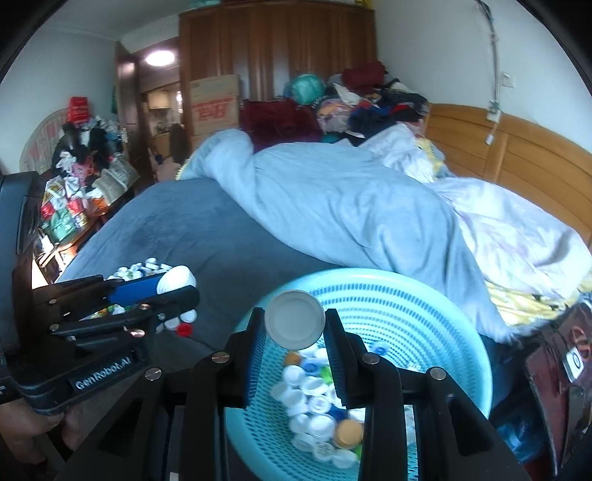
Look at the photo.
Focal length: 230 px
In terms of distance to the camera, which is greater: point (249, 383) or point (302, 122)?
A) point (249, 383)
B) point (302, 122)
B)
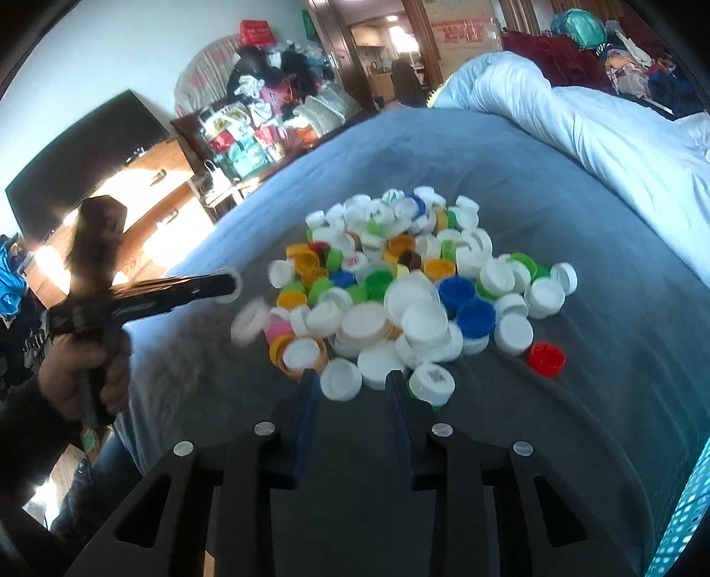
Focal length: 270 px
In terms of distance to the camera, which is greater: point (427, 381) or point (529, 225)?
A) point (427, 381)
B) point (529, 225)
B)
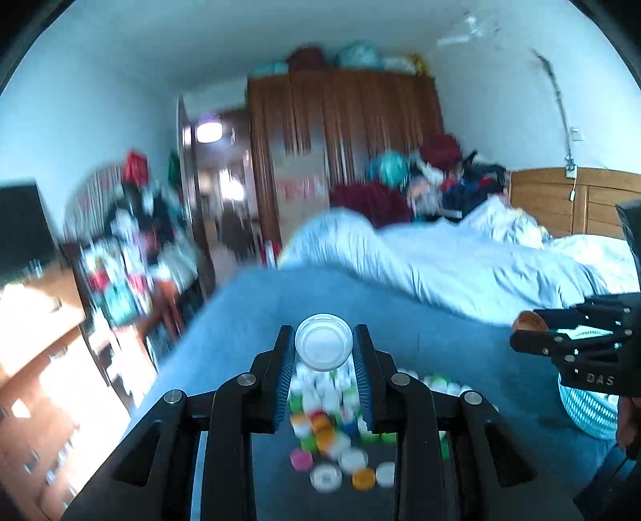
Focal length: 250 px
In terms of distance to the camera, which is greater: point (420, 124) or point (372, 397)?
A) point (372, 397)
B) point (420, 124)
B)
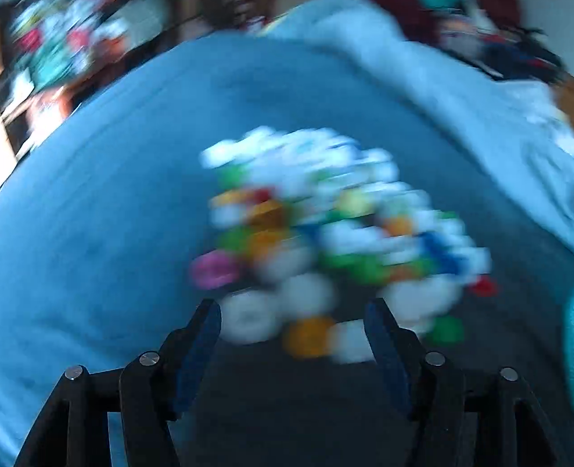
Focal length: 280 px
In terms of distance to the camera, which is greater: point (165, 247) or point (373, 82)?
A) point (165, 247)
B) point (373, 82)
B)
